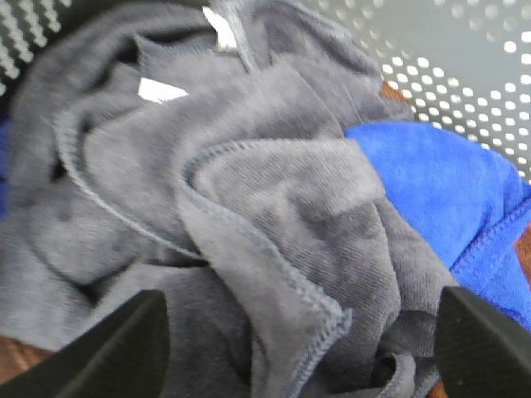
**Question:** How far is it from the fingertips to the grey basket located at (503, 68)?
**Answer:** 6.9 in.

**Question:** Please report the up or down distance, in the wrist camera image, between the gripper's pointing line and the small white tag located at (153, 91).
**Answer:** 1.7 in up.

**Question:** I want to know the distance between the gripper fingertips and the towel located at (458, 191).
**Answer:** 6.2 in.

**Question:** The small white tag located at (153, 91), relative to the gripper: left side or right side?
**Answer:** Left.

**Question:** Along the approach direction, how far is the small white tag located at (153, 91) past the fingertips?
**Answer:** 4.3 in.

